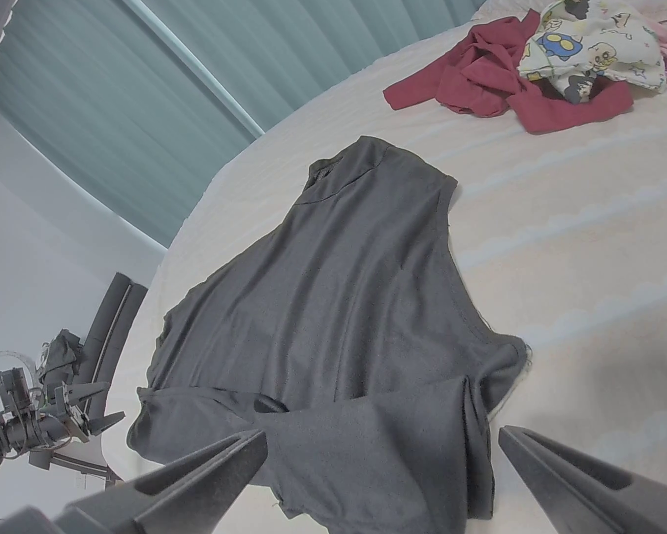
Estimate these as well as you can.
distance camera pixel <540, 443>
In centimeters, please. 5.3 centimeters.
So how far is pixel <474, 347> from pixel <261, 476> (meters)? 0.201 meters.
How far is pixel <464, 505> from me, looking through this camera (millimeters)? 84 millimeters.
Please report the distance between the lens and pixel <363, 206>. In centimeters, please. 29.7 centimeters.
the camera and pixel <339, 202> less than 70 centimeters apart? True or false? True.
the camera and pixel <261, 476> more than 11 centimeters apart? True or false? True.
